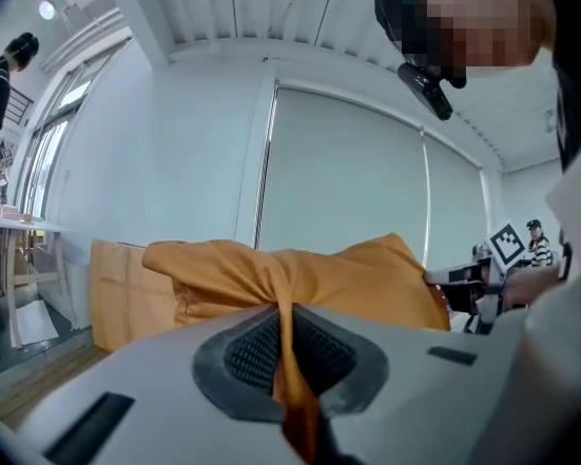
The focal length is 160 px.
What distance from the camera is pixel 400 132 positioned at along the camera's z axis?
1.338m

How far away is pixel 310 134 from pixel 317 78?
63.2cm

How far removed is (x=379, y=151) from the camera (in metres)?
1.271

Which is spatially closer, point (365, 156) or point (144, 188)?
point (144, 188)

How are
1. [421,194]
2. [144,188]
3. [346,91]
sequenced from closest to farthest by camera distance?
1. [144,188]
2. [346,91]
3. [421,194]

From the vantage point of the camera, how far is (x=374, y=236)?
4.069 feet

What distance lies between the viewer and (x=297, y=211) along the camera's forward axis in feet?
3.696

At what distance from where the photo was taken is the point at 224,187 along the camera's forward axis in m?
0.893

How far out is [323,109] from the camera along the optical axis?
1.193 metres

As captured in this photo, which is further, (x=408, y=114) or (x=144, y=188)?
(x=408, y=114)

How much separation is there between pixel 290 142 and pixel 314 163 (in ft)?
0.837

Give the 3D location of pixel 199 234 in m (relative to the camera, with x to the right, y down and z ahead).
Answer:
(-0.537, 0.017, 0.862)

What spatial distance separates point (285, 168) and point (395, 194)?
3.386ft

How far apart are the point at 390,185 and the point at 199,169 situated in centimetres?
154.5

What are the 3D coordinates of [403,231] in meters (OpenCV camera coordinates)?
(1.040, 0.001, 1.303)

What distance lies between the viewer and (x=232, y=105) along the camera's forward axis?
0.911 m

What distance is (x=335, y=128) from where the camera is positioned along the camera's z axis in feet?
3.949

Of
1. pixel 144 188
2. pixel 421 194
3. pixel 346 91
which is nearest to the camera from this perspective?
pixel 144 188

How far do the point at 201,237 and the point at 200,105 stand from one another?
0.984 metres

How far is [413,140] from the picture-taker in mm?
1372

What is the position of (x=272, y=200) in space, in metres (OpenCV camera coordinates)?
(-0.126, -0.223, 1.096)

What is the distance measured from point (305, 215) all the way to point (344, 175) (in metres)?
0.473

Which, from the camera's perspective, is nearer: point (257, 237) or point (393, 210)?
point (257, 237)
